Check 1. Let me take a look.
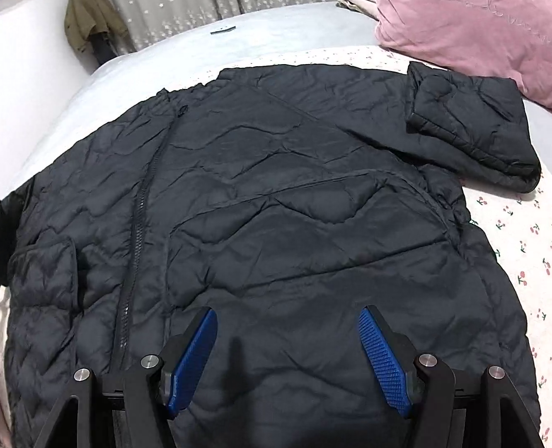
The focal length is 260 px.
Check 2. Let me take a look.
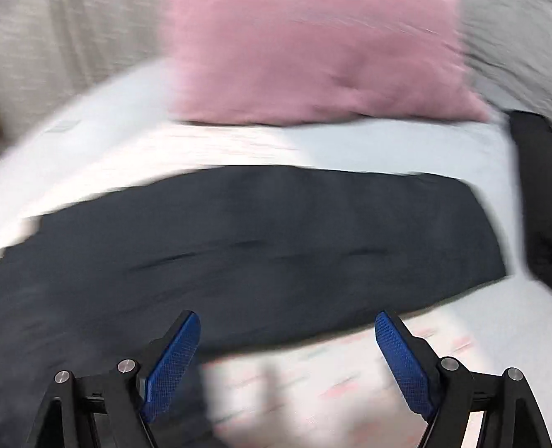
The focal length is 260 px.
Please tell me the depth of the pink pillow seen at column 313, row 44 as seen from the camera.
33.5 centimeters from the camera.
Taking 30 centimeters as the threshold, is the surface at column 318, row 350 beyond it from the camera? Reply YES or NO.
NO
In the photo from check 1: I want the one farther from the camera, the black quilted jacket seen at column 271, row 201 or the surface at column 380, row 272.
The farther one is the black quilted jacket seen at column 271, row 201.
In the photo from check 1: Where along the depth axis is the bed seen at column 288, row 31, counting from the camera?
Roughly 55.7 centimeters from the viewpoint.
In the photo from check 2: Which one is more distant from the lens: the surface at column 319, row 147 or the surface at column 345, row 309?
The surface at column 319, row 147 is farther.
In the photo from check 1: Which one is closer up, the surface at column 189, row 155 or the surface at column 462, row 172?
The surface at column 462, row 172 is the nearer one.
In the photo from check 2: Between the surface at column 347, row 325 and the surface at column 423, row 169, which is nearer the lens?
The surface at column 347, row 325 is nearer.
